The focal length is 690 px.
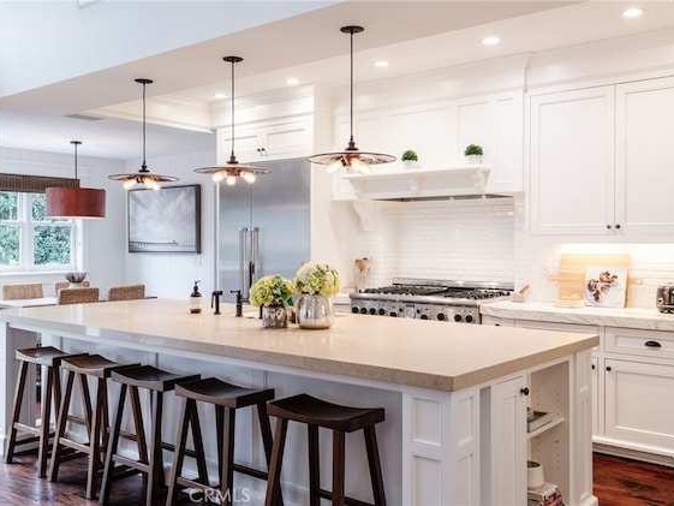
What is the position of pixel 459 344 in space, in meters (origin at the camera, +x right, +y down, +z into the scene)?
(0.52, 0.39, 2.92)

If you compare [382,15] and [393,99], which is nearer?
[382,15]

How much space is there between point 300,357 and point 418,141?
9.97ft

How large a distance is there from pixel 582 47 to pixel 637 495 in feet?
9.20

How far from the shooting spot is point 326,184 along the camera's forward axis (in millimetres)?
5827

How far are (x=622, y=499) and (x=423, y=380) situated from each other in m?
1.91

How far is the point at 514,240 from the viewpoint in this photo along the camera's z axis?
5.28 meters

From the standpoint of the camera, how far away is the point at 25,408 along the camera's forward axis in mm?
4440

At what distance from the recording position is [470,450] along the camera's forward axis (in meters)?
2.41

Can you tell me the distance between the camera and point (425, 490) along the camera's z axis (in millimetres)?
2374

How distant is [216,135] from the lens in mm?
6596

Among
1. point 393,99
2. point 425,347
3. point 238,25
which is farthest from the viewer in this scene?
point 393,99

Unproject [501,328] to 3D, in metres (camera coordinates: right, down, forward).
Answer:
(0.82, 0.38, 3.43)

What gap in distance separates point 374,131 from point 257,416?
2.94 metres

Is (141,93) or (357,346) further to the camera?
(141,93)

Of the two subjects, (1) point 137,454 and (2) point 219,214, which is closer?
(1) point 137,454

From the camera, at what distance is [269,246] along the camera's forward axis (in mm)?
5988

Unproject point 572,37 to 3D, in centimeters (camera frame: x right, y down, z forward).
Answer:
(152, -139, 442)

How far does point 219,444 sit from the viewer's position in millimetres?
3333

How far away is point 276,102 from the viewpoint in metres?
5.98

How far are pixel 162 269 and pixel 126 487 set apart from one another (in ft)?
18.4

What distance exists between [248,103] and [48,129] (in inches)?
89.5

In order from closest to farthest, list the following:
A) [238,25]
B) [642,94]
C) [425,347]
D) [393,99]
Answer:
[425,347]
[238,25]
[642,94]
[393,99]
